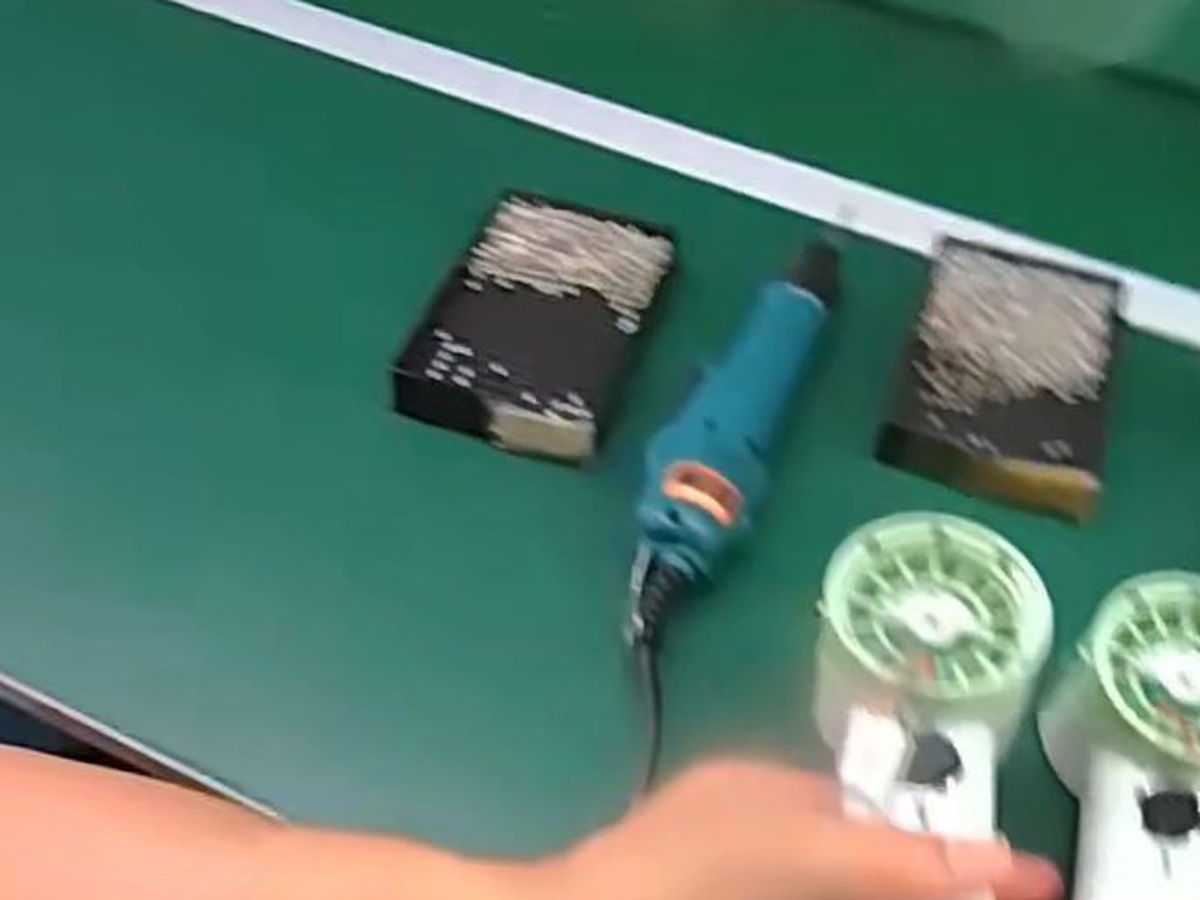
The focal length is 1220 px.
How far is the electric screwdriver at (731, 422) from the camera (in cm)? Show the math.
Edge pixels: (800, 254), (653, 649)
Physical size parallel to the image plane ≈ 17.1 cm
Size in the image = √((800 - 653)² + (649 - 254)²) = 421 px
Depth = focal length · physical size / size in the image = 1220 · 17.1 / 421 = 49.6 cm
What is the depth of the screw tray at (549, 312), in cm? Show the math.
Edge pixels: (589, 208), (495, 449)
Physical size parallel to the image plane ≈ 11.6 cm
Size in the image = √((589 - 495)² + (449 - 208)²) = 259 px
Depth = focal length · physical size / size in the image = 1220 · 11.6 / 259 = 54.6 cm
